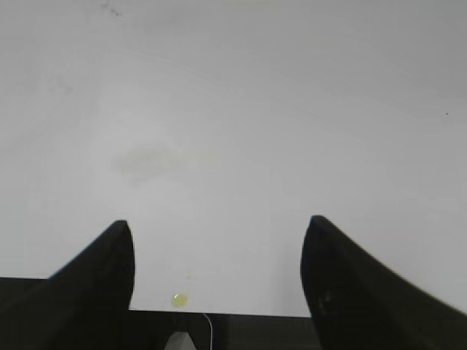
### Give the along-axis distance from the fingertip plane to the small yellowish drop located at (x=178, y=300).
6.8in.

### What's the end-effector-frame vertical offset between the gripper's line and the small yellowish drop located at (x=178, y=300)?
Down 7.2in.

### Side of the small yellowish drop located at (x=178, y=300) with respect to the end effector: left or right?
Left.

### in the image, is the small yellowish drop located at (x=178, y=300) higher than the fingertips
No.

